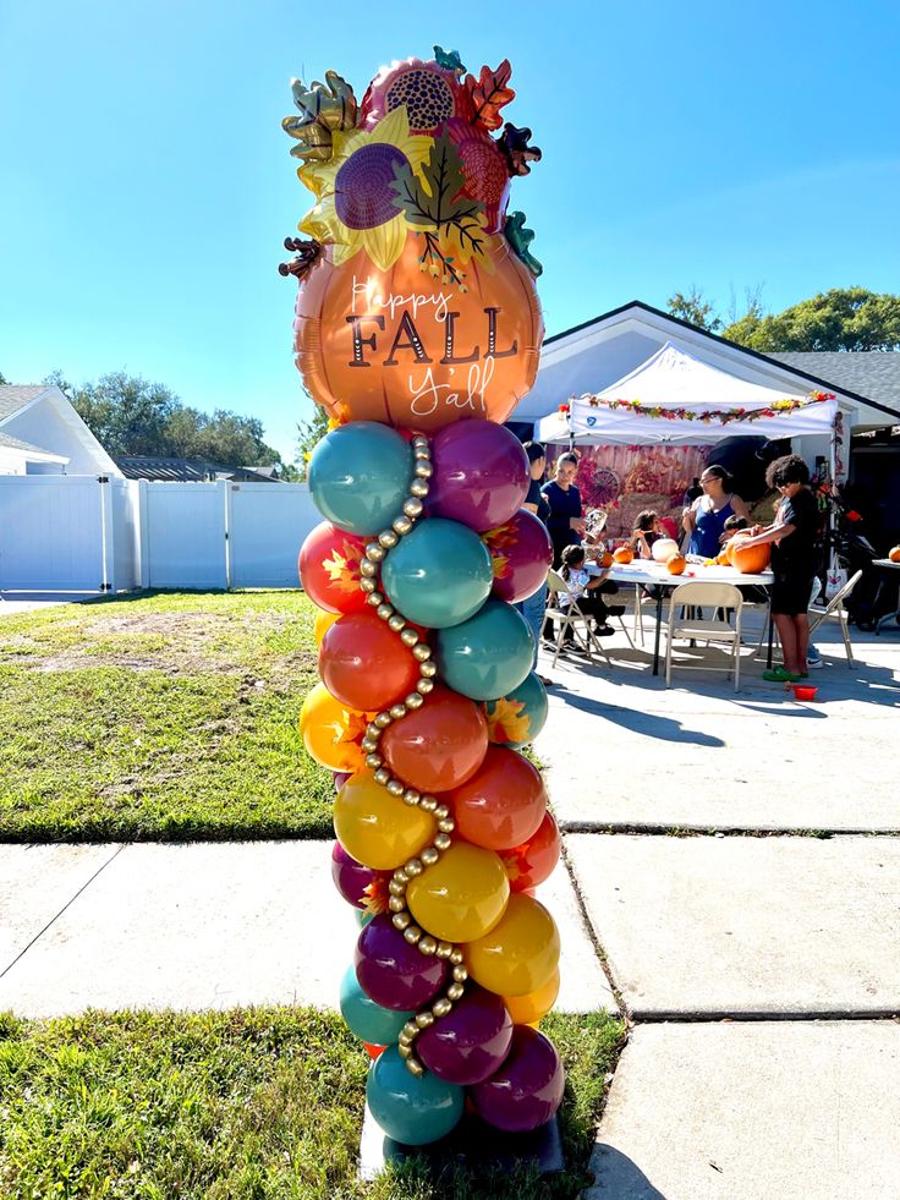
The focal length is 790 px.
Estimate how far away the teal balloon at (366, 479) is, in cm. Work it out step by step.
Edge pixels: (362, 422), (362, 537)
Physical size ≈ 26.6 cm
Size in pixels = 537 − 422 = 115 px
Distance = focal length × physical size ÷ size in pixels = 790 × 26.6 ÷ 115 = 182.7 cm
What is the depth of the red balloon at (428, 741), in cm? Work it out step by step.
Edge pixels: (397, 779), (482, 709)
Physical size ≈ 25.4 cm
Size in pixels = √((482 − 397)² + (779 − 709)²) = 110 px
Distance = focal length × physical size ÷ size in pixels = 790 × 25.4 ÷ 110 = 182.4 cm
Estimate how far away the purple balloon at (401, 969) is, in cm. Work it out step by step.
Edge pixels: (359, 934), (436, 996)
Physical size ≈ 23.9 cm
Size in pixels = √((436 − 359)² + (996 − 934)²) = 99 px
Distance = focal length × physical size ÷ size in pixels = 790 × 23.9 ÷ 99 = 190.7 cm
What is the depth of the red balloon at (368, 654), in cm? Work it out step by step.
Edge pixels: (328, 628), (401, 700)
Physical size ≈ 23.8 cm
Size in pixels = √((401 − 328)² + (700 − 628)²) = 103 px
Distance = focal length × physical size ÷ size in pixels = 790 × 23.8 ÷ 103 = 182.5 cm
